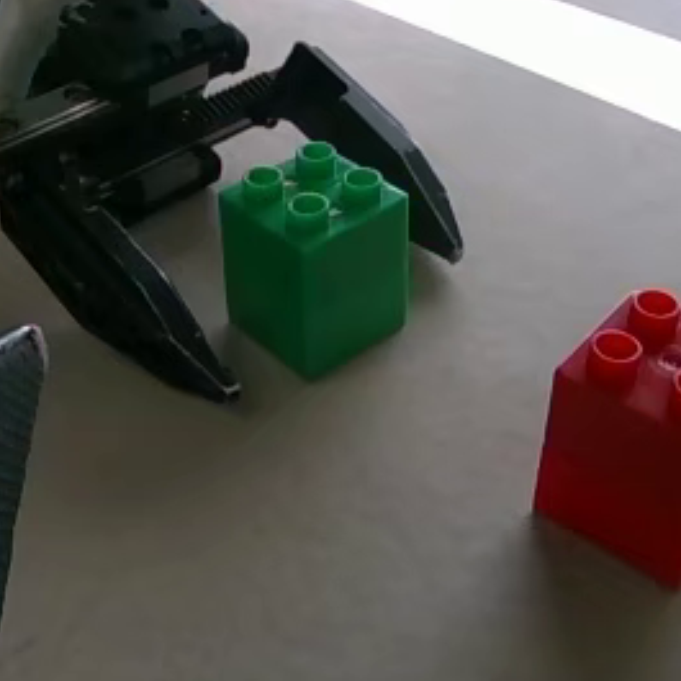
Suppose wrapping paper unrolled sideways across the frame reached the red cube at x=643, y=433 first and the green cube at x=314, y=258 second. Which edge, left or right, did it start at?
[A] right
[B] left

[A] right

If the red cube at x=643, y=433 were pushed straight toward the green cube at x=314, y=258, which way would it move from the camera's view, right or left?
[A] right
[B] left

[B] left

